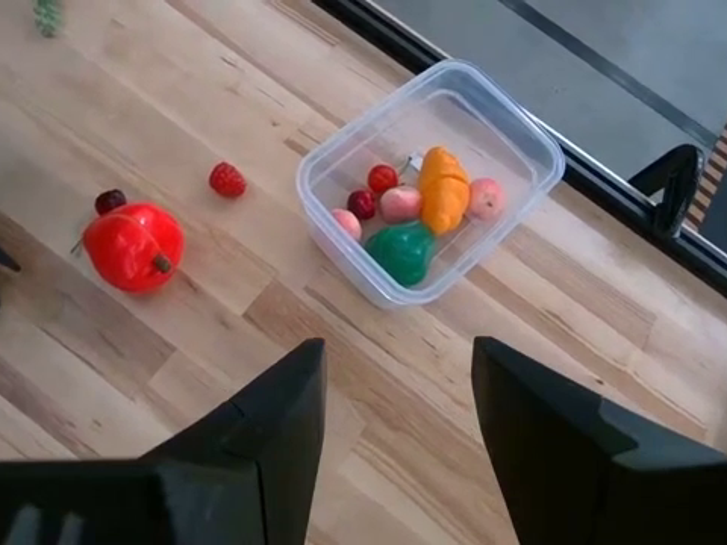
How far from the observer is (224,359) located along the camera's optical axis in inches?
13.49

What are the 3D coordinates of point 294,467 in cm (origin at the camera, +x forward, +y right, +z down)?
(7.4, -1.0, 2.9)

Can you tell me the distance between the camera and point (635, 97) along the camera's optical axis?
1720 mm

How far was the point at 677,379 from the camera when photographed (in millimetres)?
407

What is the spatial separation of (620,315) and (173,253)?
359 mm

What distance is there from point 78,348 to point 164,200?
12.2 cm

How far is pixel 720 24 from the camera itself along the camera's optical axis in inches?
76.40

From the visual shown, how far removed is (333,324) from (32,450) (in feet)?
0.683

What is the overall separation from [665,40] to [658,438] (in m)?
2.286

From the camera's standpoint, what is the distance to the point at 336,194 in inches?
15.80

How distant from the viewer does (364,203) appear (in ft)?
1.250

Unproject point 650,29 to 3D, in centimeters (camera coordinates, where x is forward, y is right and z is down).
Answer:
(185.2, 108.6, -92.1)

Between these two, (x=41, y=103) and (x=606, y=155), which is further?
(x=606, y=155)

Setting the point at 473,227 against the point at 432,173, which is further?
the point at 473,227

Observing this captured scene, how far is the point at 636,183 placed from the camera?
49.2cm

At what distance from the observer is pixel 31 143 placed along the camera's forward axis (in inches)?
14.38

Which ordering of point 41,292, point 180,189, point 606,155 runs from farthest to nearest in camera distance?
1. point 606,155
2. point 180,189
3. point 41,292
